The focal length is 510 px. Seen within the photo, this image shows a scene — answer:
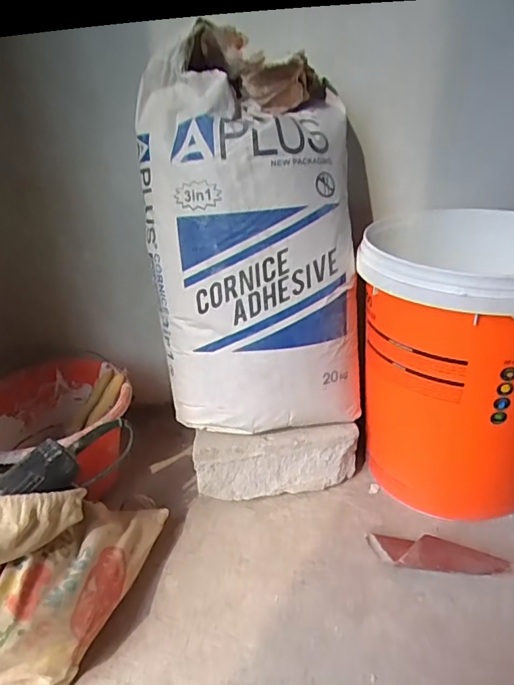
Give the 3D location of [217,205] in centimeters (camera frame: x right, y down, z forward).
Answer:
(-4.8, -16.6, 62.3)

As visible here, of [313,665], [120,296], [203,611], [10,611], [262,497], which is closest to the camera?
[10,611]

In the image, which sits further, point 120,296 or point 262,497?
point 120,296

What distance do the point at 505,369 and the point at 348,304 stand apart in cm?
20.7

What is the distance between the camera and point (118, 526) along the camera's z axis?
0.653 meters

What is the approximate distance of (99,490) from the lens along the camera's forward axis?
760 mm

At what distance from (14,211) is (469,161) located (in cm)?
69.9

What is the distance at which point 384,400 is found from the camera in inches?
28.27

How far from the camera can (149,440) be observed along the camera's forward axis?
939 mm

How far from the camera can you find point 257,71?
2.013 feet

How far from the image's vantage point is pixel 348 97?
652 mm

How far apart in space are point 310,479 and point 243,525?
121mm

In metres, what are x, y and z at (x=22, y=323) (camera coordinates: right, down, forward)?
(-0.383, -0.032, 0.839)

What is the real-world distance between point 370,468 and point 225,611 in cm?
32.0

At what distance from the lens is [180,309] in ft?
2.243

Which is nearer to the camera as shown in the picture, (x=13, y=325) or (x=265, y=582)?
(x=265, y=582)

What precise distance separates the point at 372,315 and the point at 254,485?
0.304m

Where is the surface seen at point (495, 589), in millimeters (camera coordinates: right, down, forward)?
(295, 305, 634)

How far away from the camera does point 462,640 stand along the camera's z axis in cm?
57.1

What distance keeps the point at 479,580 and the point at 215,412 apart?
1.308ft

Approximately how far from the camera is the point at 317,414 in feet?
2.392

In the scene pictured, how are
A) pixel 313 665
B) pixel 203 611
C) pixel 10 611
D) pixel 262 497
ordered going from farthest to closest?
1. pixel 262 497
2. pixel 203 611
3. pixel 313 665
4. pixel 10 611
